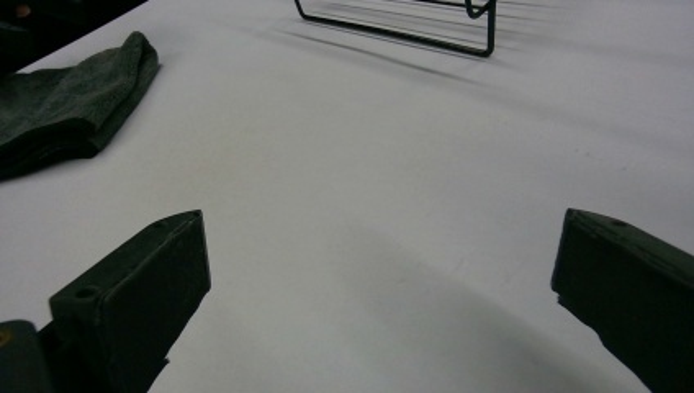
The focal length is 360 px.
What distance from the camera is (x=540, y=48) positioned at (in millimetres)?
221

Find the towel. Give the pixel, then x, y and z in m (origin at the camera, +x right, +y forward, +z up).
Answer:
[74, 99], at (-0.237, 0.307, 0.085)

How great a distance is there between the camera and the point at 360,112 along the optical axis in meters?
0.228

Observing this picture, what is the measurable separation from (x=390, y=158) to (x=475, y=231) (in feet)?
0.208

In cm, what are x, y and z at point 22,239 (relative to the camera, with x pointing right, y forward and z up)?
(-21.9, 23.9, -3.0)

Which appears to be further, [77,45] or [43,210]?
[77,45]

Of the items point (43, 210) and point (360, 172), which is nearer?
point (360, 172)

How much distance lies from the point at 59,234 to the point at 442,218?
0.242 meters

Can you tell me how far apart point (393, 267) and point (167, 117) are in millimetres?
238

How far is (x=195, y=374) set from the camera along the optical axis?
14.6cm

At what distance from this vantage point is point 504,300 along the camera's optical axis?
0.436 feet

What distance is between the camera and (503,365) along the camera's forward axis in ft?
0.393

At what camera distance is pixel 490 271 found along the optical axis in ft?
0.464

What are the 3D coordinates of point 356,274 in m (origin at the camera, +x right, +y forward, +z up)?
(0.004, 0.156, -0.034)

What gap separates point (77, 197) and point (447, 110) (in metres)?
0.262

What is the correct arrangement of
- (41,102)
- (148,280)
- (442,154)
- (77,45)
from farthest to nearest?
(77,45) > (41,102) > (442,154) > (148,280)

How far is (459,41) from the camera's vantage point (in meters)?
0.249

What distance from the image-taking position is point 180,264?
0.252 ft
